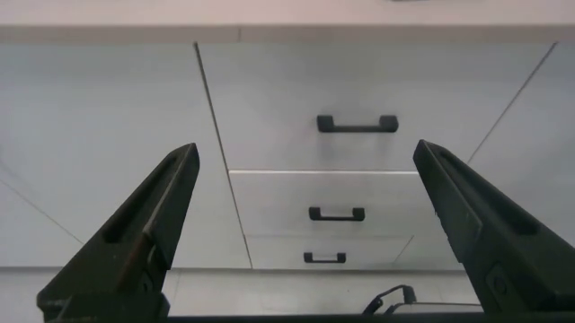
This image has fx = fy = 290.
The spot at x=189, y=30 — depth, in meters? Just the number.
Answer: 0.261
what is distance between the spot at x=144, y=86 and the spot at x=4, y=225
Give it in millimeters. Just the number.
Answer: 472
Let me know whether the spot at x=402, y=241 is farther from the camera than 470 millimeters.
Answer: yes
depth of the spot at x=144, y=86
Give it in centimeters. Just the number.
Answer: 30.7
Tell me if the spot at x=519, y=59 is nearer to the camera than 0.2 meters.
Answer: no
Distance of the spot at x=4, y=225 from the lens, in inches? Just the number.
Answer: 20.9
